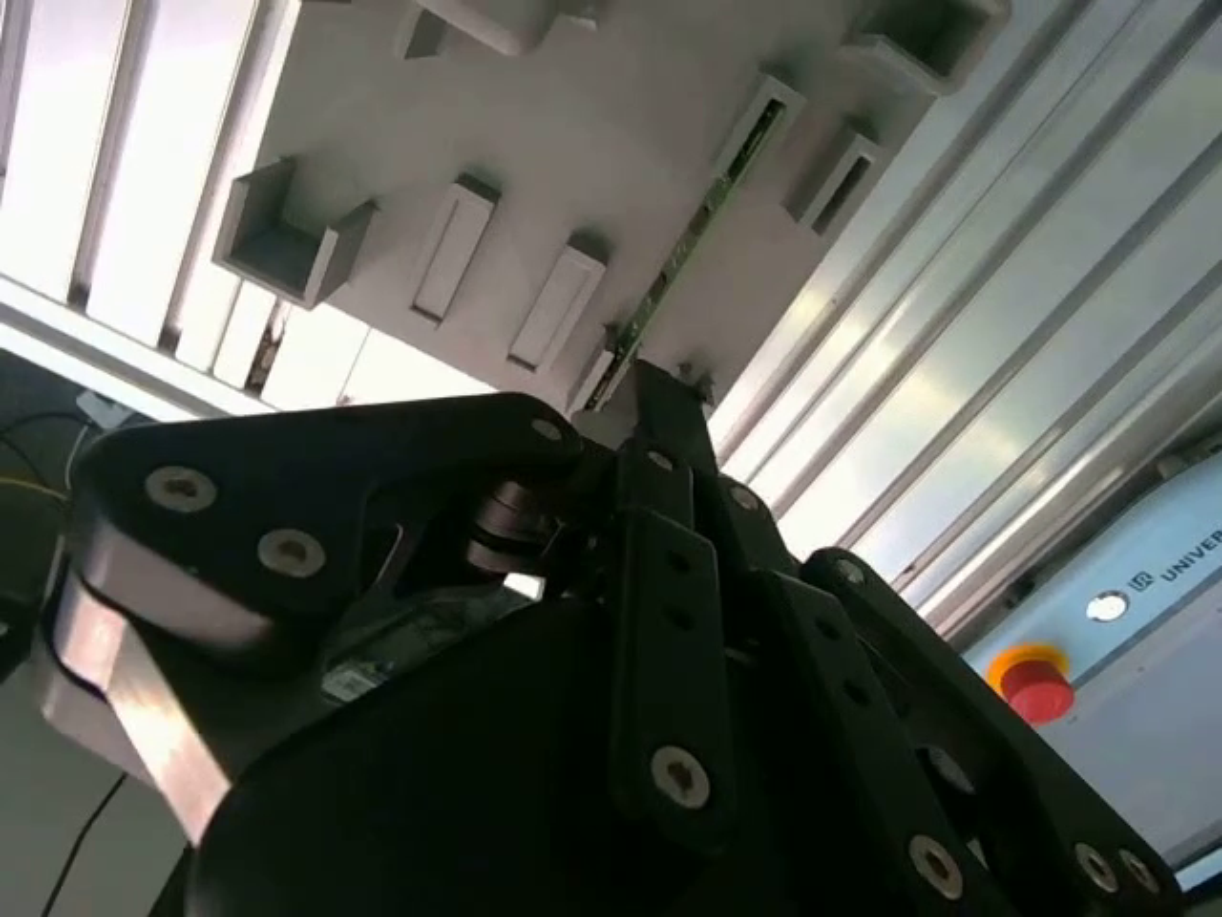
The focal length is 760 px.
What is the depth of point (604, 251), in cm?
29.4
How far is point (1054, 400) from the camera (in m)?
0.33
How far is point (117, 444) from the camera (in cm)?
7.6
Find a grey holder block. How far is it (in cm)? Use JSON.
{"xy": [291, 262], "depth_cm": 28.1}
